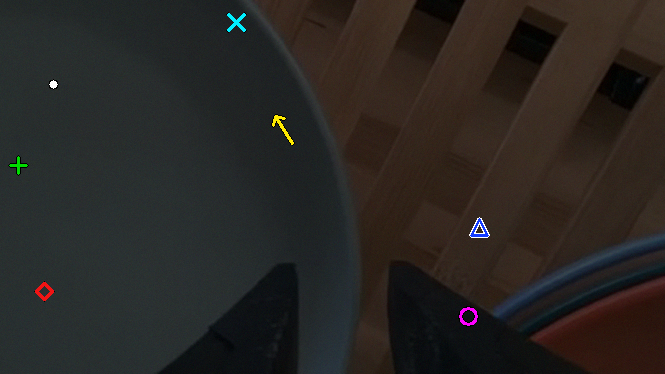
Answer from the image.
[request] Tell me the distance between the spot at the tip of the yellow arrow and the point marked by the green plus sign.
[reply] Roughly 0.090 m.
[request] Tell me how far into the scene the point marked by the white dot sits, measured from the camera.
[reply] 0.152 m or so.
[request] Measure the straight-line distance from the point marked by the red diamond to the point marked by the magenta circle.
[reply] Somewhere around 0.143 m.
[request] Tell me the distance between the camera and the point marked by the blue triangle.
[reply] Roughly 0.155 m.
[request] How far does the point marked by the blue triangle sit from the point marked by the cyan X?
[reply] Close to 0.088 m.
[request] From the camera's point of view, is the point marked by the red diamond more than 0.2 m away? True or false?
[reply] false
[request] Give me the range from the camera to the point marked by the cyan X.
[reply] Its depth is about 0.126 m.
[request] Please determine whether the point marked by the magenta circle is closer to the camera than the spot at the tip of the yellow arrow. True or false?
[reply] true
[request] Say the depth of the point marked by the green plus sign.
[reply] 0.159 m or so.
